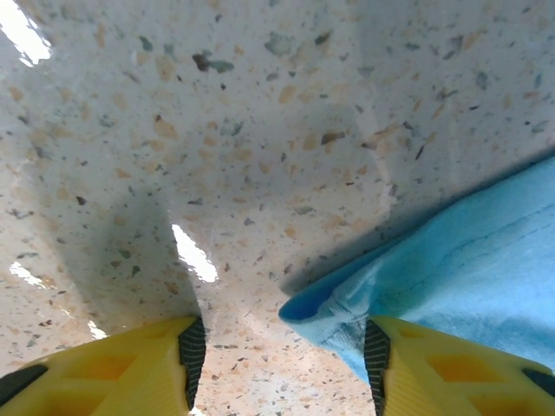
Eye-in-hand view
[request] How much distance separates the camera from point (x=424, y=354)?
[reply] 6.8 centimetres.
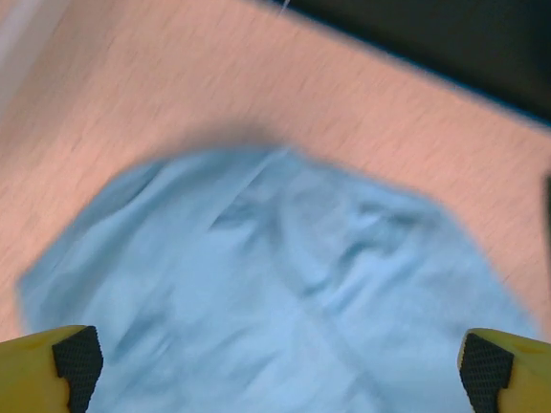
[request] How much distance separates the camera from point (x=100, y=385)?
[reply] 27.4 centimetres.
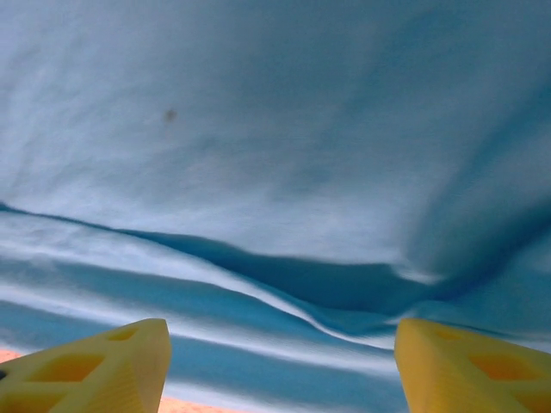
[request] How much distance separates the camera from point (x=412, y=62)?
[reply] 9.0 centimetres.
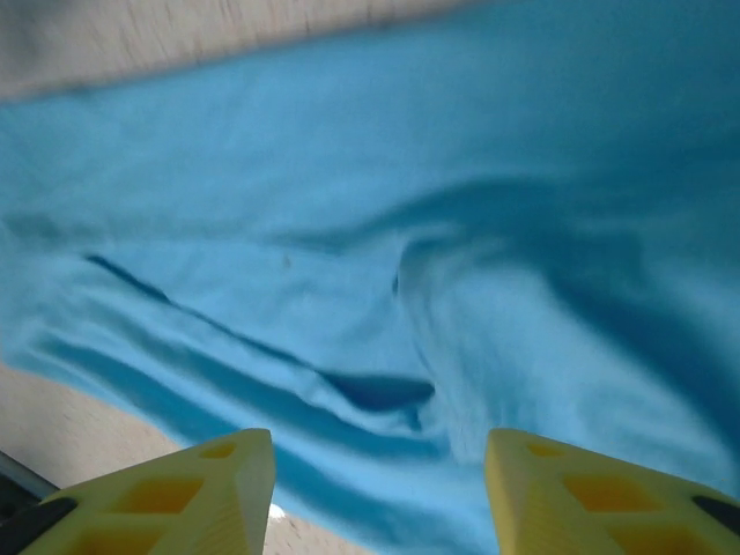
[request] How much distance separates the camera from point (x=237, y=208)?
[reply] 22.3 centimetres.
